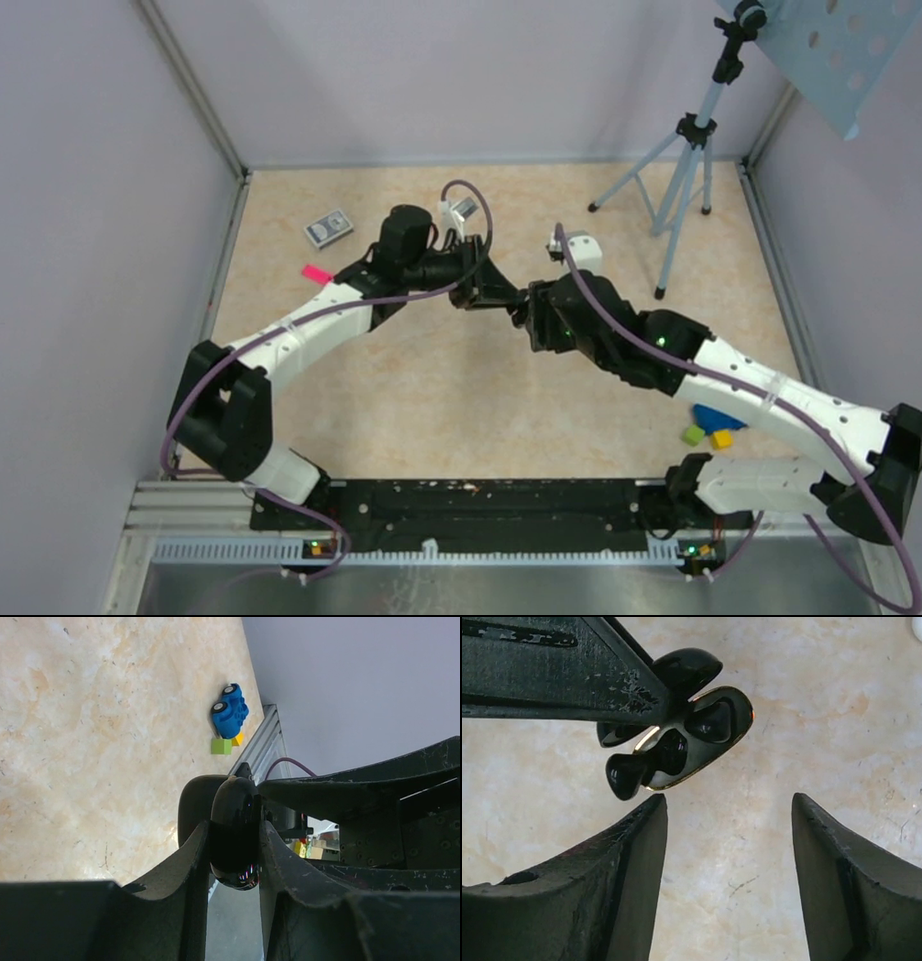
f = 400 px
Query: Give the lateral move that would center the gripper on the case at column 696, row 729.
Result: 1.2 cm to the left.
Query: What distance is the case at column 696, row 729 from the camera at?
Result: 14.7 cm.
